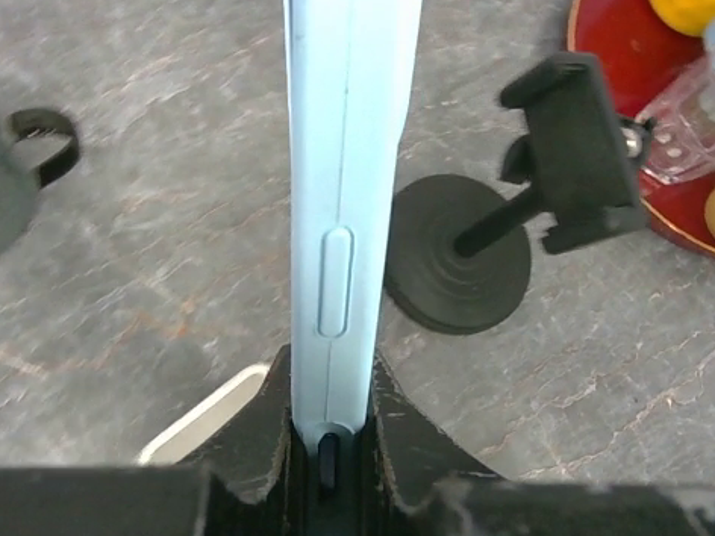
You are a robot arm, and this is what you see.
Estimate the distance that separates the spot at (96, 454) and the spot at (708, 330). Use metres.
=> Approximately 0.44 metres.
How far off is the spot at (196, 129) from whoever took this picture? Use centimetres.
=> Approximately 39 centimetres.
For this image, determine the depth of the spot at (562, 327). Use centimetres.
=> Approximately 42 centimetres.
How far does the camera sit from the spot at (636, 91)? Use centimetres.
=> Approximately 50 centimetres.
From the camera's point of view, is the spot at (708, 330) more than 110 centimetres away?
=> No.
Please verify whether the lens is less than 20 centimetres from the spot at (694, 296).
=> No.
